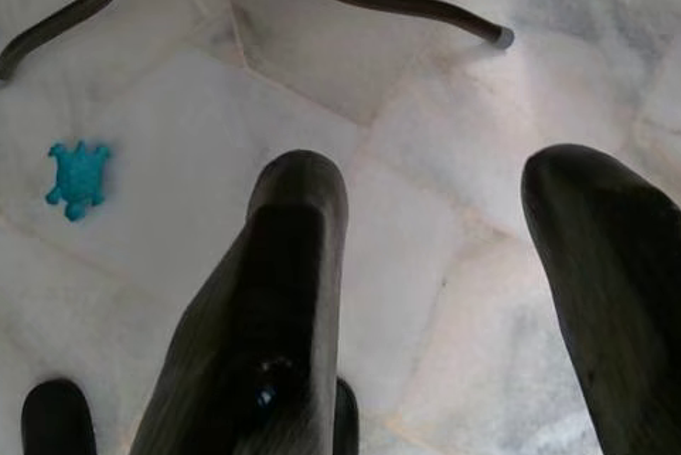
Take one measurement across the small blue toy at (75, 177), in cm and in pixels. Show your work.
True size ≈ 9.3 cm
Edge pixels: (70, 220), (81, 140)
Apparent size = √((81 - 70)² + (220 - 140)²) = 81 px
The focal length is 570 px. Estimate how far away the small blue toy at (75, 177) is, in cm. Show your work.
Depth = focal length × true size / apparent size = 570 × 9.3 / 81 = 65.4 cm
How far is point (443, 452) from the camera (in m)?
0.618
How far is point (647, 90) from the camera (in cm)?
72.0
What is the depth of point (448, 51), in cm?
71.9
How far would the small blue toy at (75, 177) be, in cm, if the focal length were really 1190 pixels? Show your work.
Depth = focal length × true size / apparent size = 1190 × 9.3 / 81 = 136.6 cm
